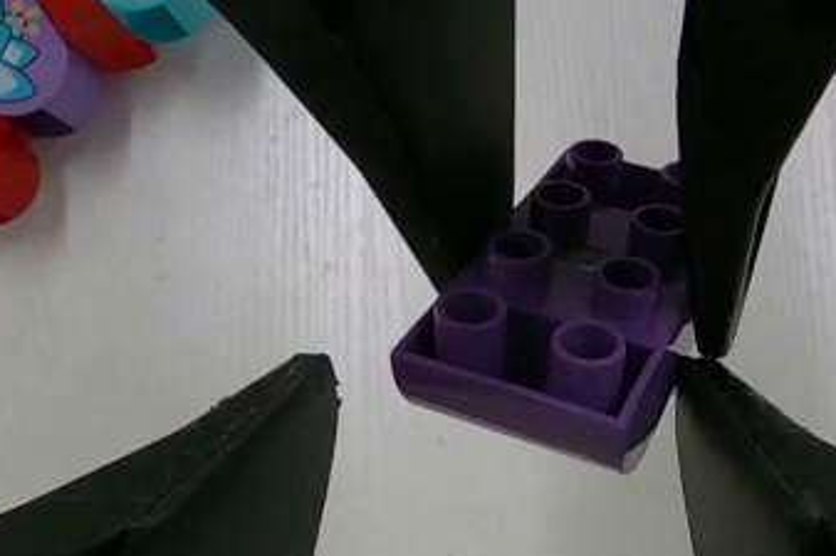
Could you estimate how far the purple brick at (545, 342) is from the fingertips of the gripper? Measure in cm. Answer: 2.1 cm
